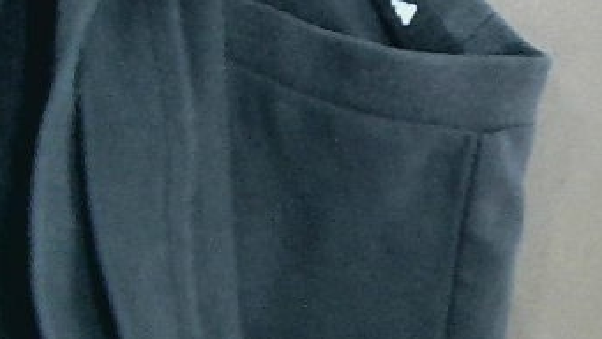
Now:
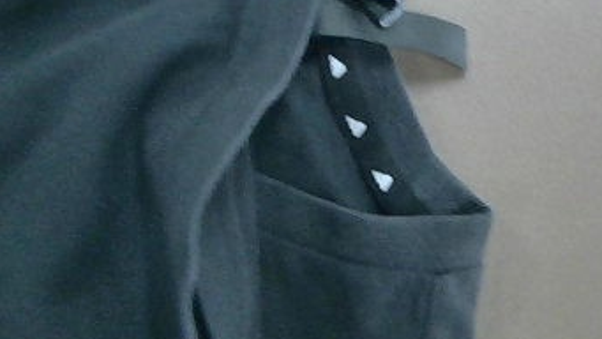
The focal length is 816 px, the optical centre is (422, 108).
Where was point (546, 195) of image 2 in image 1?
[594, 44]
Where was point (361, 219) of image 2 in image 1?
[383, 56]
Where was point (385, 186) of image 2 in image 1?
[406, 17]
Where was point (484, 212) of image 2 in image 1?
[540, 56]
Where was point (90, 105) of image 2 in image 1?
out of view
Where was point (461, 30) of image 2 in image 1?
out of view
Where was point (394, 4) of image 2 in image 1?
out of view
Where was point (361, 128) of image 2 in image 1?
out of view
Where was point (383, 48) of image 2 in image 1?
out of view
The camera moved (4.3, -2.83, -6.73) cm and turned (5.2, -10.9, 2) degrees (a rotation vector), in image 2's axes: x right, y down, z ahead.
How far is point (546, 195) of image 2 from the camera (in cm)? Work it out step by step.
Same point in image 1: (594, 44)
Lens distortion: small
Corrected for the turn = (594, 44) rotated by (-5.2, 10.9, -2) degrees = (763, 108)
Disparity in x = 763 - 546 = 217 px
Pixels from centre = 763 - 422 = 341 px
Depth = (focal length * move right - pixels from centre * move ahead) / disparity = (816 * 4.3 - 341 * (-6.73)) / 217 = (3508.8 - (-2294.93)) / 217 = 5803.73 / 217 = 26.7 cm
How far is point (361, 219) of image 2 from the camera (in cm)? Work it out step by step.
Same point in image 1: (383, 56)
Lens distortion: small
Corrected for the turn = (383, 56) rotated by (-5.2, 10.9, -2) degrees = (539, 129)
Disparity in x = 539 - 361 = 178 px
Pixels from centre = 539 - 422 = 117 px
Depth = (focal length * move right - pixels from centre * move ahead) / disparity = (816 * 4.3 - 117 * (-6.73)) / 178 = (3508.8 - (-787.41)) / 178 = 4296.21 / 178 = 24.1 cm
